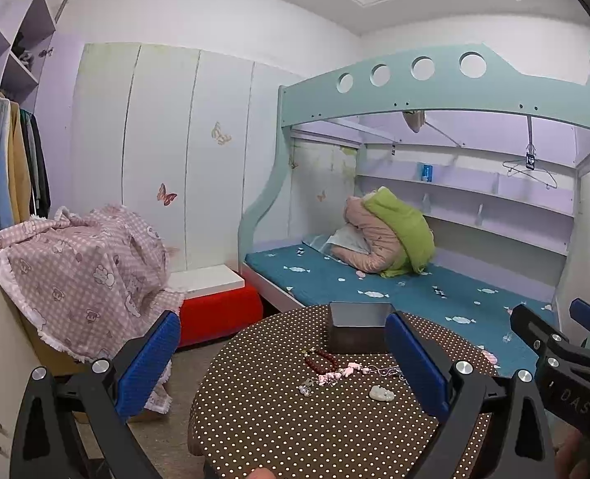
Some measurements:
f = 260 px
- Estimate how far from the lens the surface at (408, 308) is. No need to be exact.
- 1161 mm.
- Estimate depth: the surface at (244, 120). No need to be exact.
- 1531 mm.
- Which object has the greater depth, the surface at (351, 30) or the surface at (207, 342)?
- The surface at (351, 30).
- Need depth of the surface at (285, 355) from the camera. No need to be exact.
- 445 mm.
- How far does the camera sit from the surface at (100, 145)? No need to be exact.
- 1030 mm.
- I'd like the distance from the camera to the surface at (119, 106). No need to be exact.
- 1033 mm.
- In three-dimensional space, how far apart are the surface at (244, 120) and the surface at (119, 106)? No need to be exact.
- 822 mm.
